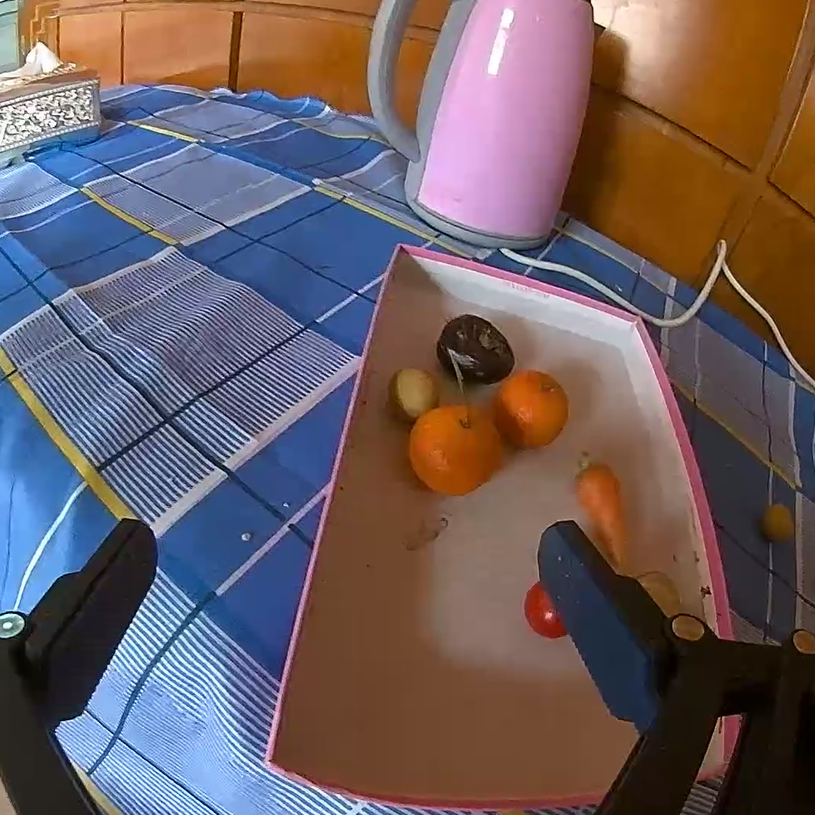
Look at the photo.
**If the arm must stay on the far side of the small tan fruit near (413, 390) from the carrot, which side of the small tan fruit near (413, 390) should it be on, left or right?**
Left.

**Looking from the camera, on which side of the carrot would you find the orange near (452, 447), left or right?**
Left.

